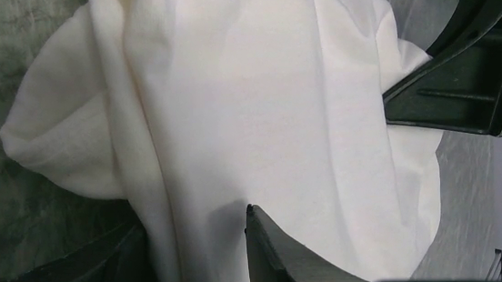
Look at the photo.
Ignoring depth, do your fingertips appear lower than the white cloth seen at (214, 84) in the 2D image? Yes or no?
yes
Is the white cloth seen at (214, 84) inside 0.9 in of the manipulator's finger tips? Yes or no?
no
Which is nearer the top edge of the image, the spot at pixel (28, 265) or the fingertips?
the fingertips
